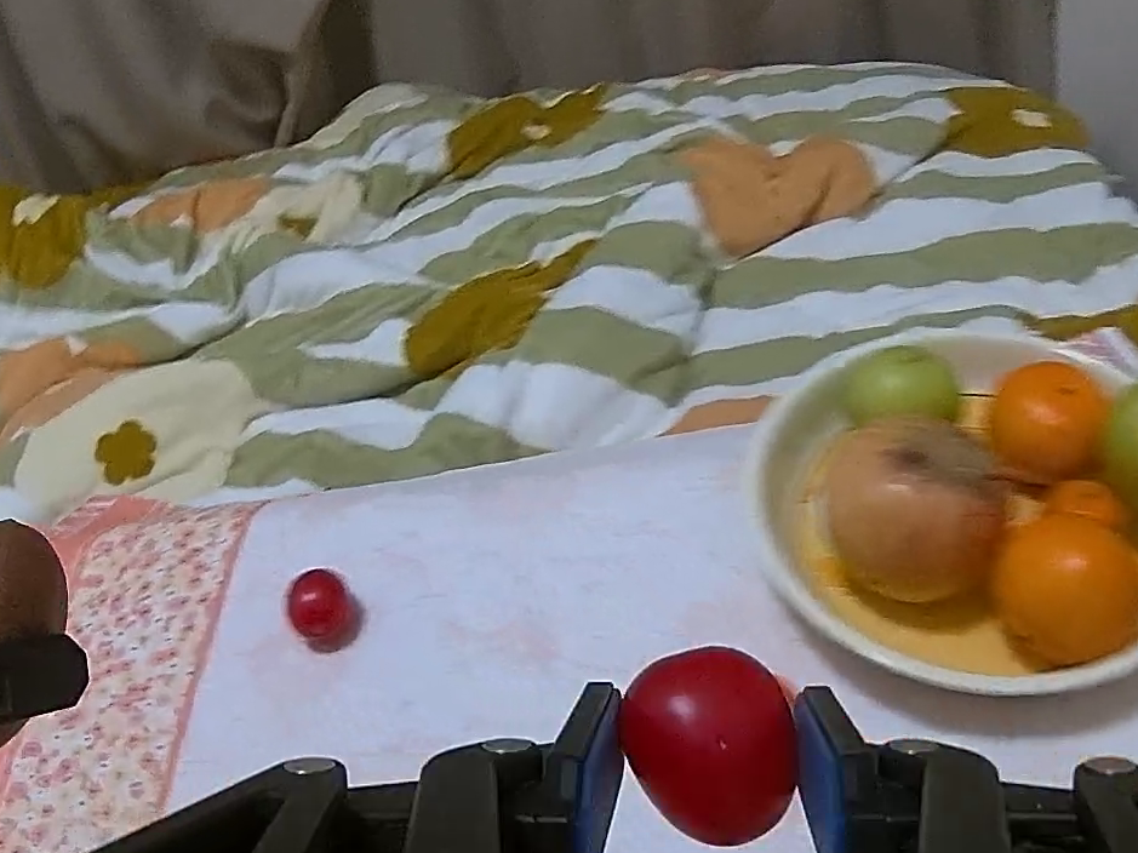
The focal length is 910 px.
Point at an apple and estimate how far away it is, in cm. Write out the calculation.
Location: (895, 383)
Endpoints: (843, 387), (957, 381)
Size in pixels = √((957 − 843)² + (387 − 381)²) = 114 px
Actual size ≈ 4.9 cm
Depth = focal length × actual size / size in pixels = 910 × 4.9 / 114 = 39.1 cm
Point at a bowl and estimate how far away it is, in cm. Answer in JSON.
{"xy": [794, 433], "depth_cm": 39.5}
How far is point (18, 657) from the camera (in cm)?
15.4
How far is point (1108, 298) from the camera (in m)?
0.77
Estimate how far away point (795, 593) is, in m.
0.32
